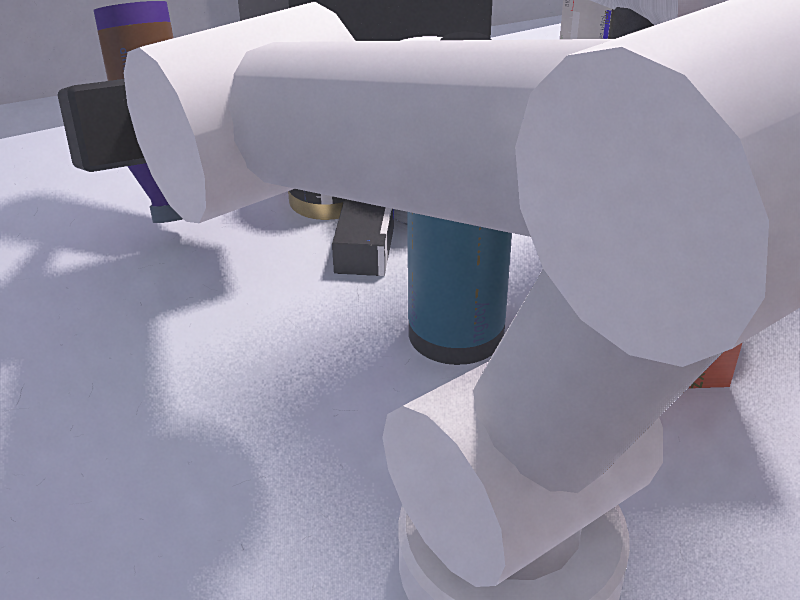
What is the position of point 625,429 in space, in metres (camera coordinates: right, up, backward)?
(0.085, -0.049, -0.352)

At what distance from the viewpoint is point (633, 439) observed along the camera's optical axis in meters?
0.373

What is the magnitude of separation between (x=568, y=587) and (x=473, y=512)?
3.32 inches

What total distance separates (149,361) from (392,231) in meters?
0.222

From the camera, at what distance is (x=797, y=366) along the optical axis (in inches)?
24.53

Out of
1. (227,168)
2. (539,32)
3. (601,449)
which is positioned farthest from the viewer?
(539,32)

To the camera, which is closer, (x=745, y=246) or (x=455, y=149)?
(x=745, y=246)

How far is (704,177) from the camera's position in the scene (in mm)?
226

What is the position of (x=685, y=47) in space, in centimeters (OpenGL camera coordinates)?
(7.1, 6.3, -23.2)

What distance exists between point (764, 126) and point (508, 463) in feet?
0.685

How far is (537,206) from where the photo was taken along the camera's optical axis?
285mm

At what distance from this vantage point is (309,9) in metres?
0.480

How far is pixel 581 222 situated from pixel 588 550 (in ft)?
0.817

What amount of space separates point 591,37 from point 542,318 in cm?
55.5

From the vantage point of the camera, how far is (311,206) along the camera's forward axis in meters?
0.765

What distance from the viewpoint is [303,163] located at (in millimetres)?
403

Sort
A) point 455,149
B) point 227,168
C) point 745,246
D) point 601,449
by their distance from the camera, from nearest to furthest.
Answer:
point 745,246 → point 455,149 → point 601,449 → point 227,168

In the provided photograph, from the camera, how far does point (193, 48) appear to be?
0.443m

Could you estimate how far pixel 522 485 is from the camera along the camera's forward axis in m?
0.392

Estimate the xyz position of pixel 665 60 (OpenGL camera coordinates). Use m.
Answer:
(0.065, 0.058, -0.226)

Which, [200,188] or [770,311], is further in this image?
[200,188]

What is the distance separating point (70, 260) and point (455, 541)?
438mm

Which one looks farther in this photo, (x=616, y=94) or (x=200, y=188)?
(x=200, y=188)
